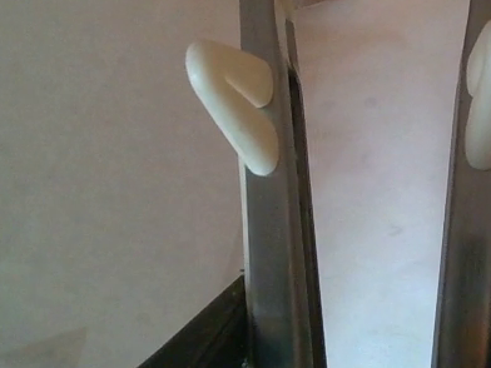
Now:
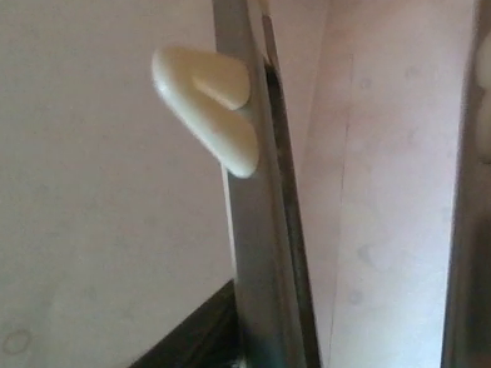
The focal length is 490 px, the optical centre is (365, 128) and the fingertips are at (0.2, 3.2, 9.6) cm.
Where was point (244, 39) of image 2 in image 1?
[270, 41]
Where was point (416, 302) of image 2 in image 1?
[357, 307]
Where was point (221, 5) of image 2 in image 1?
[247, 7]
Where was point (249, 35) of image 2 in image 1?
[275, 38]
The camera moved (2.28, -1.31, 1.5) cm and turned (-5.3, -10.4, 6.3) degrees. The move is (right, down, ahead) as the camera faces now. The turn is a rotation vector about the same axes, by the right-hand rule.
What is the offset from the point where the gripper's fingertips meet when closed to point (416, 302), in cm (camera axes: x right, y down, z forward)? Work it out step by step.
Match in image 1: (357, 307)
Lens distortion: small
Without the rotation = (357, 307) rotated by (5.3, 10.4, -6.3) degrees = (463, 255)
Disparity in x = 463 - 416 = 47 px
Pixels from centre = 463 - 365 = 98 px
Depth = (focal length · move right - pixels from centre · move ahead) / disparity = (490 · 2.28 - 98 · 1.5) / 47 = (1117.2 - 147) / 47 = 970.2 / 47 = 20.6 cm
Right of the camera = (x - centre x) · depth / focal length = (416 - 365) · 20.6 / 490 = 2.1 cm
Down from the camera = (y - centre y) · depth / focal length = (302 - 128) · 20.6 / 490 = 7.3 cm
From the fingertips = (right, down, depth) - fingertips = (2.1, 7.3, 20.6) - (0.2, 3.2, 9.6) = (1.9, 4.1, 11.0) cm
Between the fingers? no
